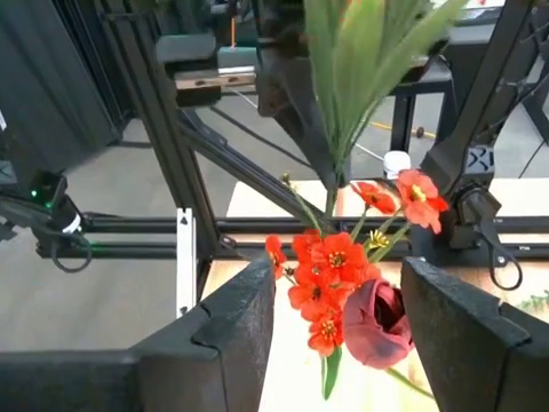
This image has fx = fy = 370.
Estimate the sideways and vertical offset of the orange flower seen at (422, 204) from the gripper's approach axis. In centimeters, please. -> Right by 6.3 centimeters, then down by 2.7 centimeters
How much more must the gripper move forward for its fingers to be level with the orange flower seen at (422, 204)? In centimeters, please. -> Approx. 13.0 centimeters
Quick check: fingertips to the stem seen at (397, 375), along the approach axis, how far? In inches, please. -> Approx. 8.8 inches
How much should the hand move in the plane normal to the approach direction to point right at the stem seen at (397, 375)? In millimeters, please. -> Right by 87 millimeters, then down by 266 millimeters
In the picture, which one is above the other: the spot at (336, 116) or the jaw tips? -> The spot at (336, 116)
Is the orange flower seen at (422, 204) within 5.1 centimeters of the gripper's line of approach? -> No
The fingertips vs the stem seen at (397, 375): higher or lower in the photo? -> Higher
